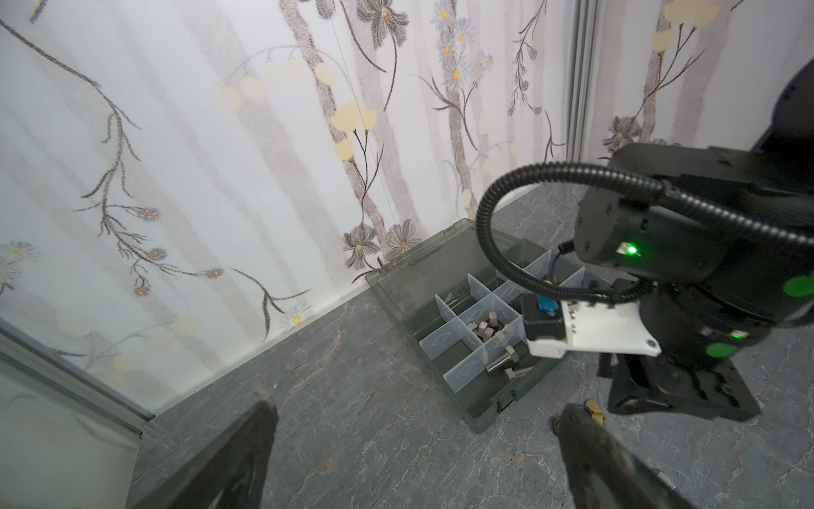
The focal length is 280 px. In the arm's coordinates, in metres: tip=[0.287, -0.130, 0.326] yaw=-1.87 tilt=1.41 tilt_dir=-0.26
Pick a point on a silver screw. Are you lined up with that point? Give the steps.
Silver screw: pixel (510, 356)
Where the gripper would land if lowered straight down: below the image
Error right in the image ≈ 0.081 m
Error up in the image ≈ 0.203 m
Image right, in the arm's axes = (cos(yaw), sin(yaw)) = (cos(-1.87), sin(-1.87)) = (-0.295, -0.956)
Image up, in the arm's axes = (-sin(yaw), cos(yaw)) = (0.956, -0.295)
Move = error right · image right + error up · image up = 0.081 · (-0.295, -0.956) + 0.203 · (0.956, -0.295) = (0.170, -0.137) m
Target = tip + move = (0.287, -0.130) + (0.170, -0.137) = (0.457, -0.267) m
Length of the move = √(0.170² + (-0.137)²) = 0.218 m
Lined up (within 0.02 m)? 0.218 ≥ 0.02, so no
